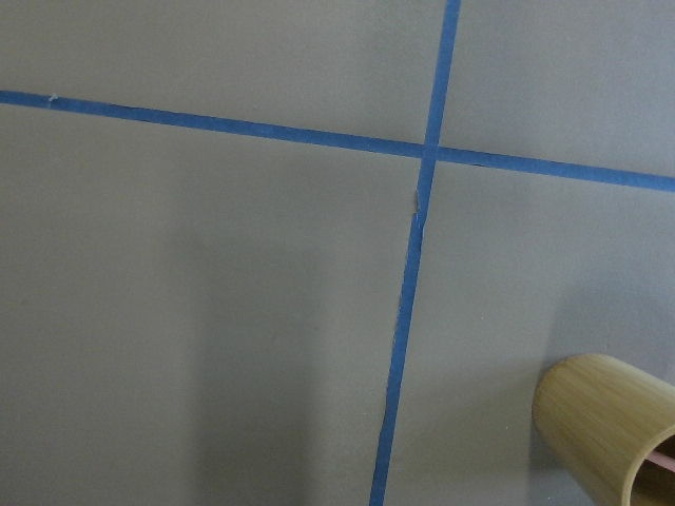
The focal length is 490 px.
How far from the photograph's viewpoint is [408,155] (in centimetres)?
35.2

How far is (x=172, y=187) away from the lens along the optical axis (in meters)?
0.363

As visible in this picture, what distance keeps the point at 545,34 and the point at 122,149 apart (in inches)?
12.54

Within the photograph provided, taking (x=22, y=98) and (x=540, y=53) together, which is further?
(x=22, y=98)

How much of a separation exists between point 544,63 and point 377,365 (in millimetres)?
247

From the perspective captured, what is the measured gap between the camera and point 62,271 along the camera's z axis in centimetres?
36.9

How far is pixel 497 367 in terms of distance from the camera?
353mm

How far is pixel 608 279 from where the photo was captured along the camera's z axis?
34.7cm

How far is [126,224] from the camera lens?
1.200 feet

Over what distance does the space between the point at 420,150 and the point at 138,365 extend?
0.865 feet

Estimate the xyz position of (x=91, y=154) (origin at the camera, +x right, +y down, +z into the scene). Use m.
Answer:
(-0.186, -0.073, 0.366)

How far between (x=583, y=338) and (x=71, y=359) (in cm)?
38.0

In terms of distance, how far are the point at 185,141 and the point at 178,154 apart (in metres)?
0.010

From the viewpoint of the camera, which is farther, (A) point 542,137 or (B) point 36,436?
(B) point 36,436

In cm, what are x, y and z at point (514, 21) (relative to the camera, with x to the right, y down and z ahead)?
(12.5, -16.4, 34.6)

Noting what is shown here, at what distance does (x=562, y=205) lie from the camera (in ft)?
1.139

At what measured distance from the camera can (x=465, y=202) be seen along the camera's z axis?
351 millimetres

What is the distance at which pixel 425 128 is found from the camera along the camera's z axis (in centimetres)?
35.1

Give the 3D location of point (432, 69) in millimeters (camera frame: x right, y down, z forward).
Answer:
(68, -131, 350)

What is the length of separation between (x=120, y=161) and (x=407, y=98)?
218 mm
